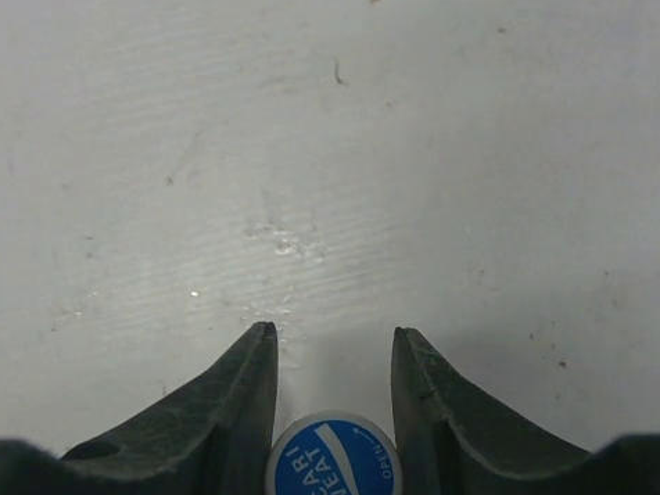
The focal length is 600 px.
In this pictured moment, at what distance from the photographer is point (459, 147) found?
191 millimetres

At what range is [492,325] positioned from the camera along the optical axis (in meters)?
0.18

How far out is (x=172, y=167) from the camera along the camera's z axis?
0.663 feet

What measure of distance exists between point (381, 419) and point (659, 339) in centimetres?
8.7

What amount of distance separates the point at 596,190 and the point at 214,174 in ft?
0.40

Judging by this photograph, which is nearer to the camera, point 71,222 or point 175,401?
point 175,401

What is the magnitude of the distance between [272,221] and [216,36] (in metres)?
0.07

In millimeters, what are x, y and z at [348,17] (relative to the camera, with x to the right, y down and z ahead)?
(6, -76, 200)

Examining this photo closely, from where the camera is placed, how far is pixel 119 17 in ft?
0.69

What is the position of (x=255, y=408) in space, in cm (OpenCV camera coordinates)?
(-1.4, 3.0, 11.2)

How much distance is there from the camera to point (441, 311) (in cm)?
18.6

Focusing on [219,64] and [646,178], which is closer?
[646,178]

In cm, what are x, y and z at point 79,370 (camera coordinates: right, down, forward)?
(-8.2, 4.1, 19.8)

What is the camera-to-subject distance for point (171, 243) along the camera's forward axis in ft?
0.65

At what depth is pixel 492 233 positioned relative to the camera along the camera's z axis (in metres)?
0.19

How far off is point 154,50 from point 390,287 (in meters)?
0.11

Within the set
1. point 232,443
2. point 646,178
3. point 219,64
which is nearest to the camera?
point 232,443

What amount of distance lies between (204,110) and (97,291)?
0.07 meters

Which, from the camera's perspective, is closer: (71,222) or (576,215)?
(576,215)

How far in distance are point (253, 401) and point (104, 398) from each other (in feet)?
0.35

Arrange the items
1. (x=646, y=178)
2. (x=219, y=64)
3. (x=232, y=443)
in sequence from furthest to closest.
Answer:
(x=219, y=64), (x=646, y=178), (x=232, y=443)

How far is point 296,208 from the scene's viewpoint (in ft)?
0.64

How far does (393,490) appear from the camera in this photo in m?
0.12
